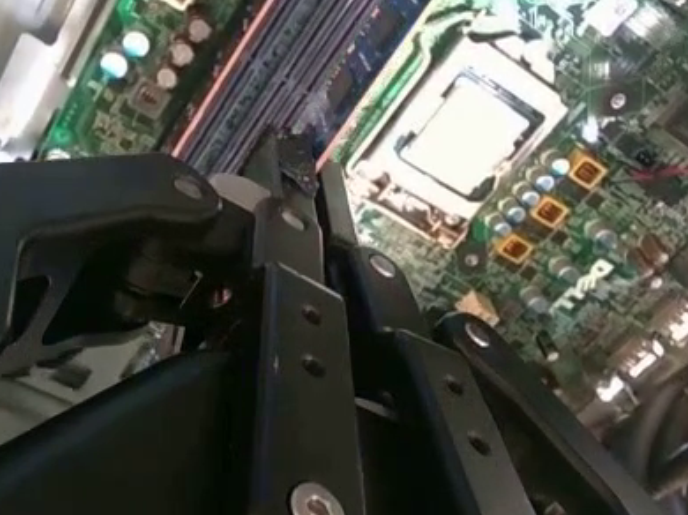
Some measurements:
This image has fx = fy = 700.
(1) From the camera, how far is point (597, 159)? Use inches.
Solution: 10 in.
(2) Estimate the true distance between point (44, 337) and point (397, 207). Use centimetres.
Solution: 17 cm.
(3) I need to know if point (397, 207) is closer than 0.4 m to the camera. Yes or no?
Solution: Yes.
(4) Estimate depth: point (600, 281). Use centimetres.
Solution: 28 cm.
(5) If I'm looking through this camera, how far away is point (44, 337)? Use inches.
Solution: 4 in.
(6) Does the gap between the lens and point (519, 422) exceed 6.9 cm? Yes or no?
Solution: Yes.
